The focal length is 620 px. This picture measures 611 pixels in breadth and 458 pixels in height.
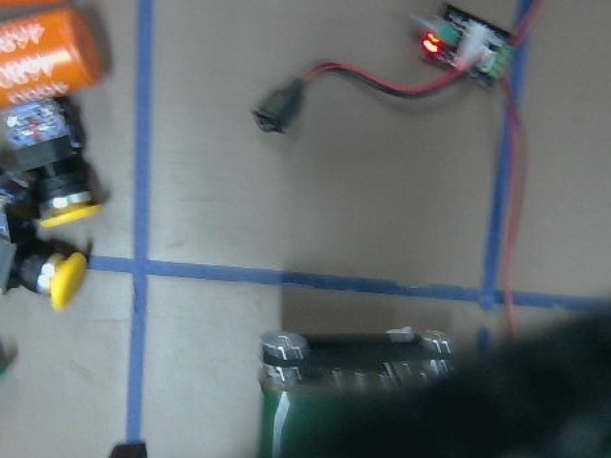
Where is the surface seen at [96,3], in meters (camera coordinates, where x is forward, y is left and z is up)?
(0.390, 0.134, 0.144)

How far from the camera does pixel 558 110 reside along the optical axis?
41.6 cm

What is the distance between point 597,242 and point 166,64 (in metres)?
0.316

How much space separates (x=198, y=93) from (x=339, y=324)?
0.604 ft

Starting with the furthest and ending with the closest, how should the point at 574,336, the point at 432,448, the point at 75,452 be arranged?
the point at 75,452 → the point at 574,336 → the point at 432,448

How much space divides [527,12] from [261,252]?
0.769 feet

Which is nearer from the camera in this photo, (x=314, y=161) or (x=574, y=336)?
(x=574, y=336)

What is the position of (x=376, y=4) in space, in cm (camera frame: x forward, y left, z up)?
(39.7, -4.5, 14.4)

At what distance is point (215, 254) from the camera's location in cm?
41.9

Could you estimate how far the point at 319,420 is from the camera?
1.191 feet

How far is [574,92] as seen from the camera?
1.361 ft

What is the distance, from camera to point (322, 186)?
41.5 cm

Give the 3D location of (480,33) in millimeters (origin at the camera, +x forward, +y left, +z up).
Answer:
(396, -111, 124)

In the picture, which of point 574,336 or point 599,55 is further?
point 599,55

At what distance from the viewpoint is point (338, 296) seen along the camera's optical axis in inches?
16.87

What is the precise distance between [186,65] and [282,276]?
0.154 m

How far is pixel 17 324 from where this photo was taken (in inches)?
16.62

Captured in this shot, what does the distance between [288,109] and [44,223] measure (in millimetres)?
170

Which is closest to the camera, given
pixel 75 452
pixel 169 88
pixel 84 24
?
pixel 84 24

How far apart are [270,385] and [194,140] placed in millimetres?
166

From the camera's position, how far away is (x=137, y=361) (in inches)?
16.89

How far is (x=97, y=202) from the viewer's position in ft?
1.344

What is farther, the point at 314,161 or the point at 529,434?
the point at 314,161
